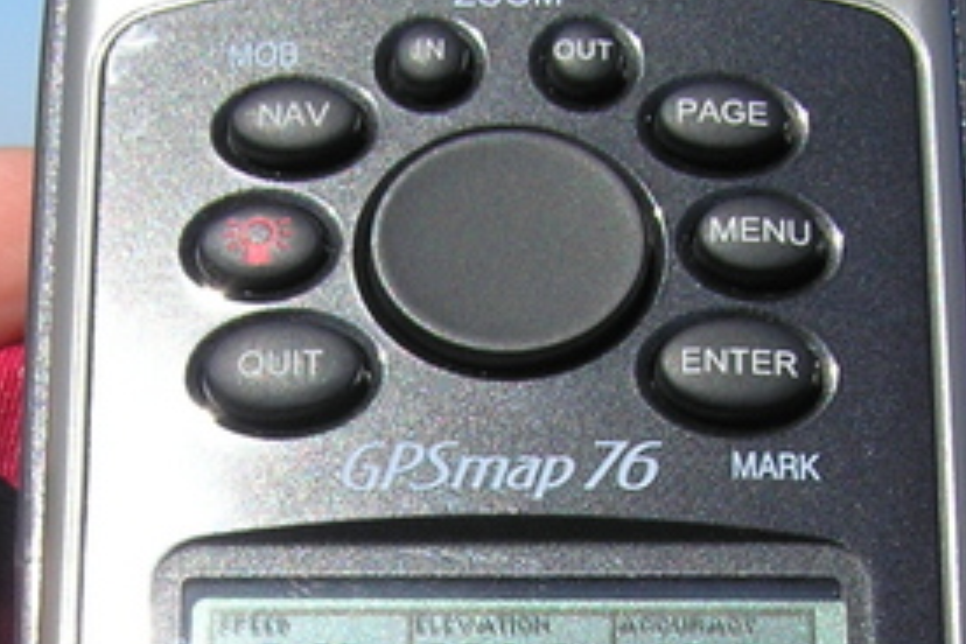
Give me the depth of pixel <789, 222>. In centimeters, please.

26.7 cm.

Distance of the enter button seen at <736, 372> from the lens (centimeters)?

26.3 cm.

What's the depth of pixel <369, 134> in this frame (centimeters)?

27.0 cm.

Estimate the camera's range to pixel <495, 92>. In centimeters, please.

26.9 cm.

